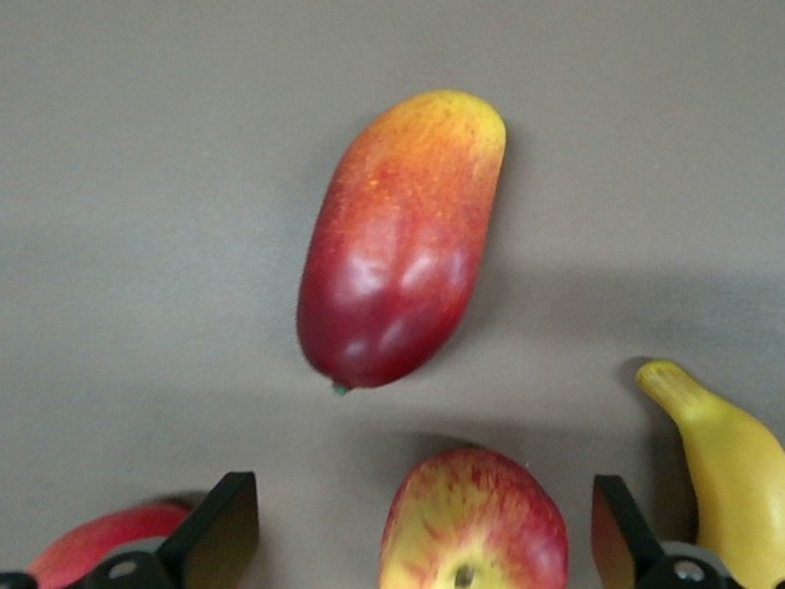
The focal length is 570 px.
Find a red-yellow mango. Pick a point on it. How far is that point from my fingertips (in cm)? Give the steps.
Where the fingertips would meet: pixel (424, 506), depth ≈ 16.4 cm
Red-yellow mango: pixel (400, 241), depth ≈ 19.7 cm
Forward = object depth - fingertip depth = 19.7 - 16.4 = 3.3 cm
Right of the fingertips ≈ -1.0 cm
Down from the fingertips ≈ -7.9 cm
Distance = √(forward² + right² + down²) = √(3.3² + (-1.0)² + (-7.9)²) = 8.6 cm
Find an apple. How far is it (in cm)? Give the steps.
Position in the image: (474, 541)
Edge pixels: (382, 542), (568, 542)
Size in the image = 568 - 382 = 186 px
Actual size ≈ 6.5 cm
Distance from the camera = focal length × actual size / size in the image = 570 × 6.5 / 186 = 19.9 cm
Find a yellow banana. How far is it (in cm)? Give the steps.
Position in the image: (735, 483)
Edge pixels: (693, 485), (784, 451)
Size in the image = √((784 - 693)² + (485 - 451)²) = 97 px
Actual size ≈ 3.6 cm
Distance from the camera = focal length × actual size / size in the image = 570 × 3.6 / 97 = 21.2 cm
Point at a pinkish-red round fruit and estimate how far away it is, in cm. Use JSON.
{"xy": [96, 536], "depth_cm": 21.1}
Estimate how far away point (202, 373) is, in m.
0.26
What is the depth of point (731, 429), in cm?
22.1
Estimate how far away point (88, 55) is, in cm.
26.1
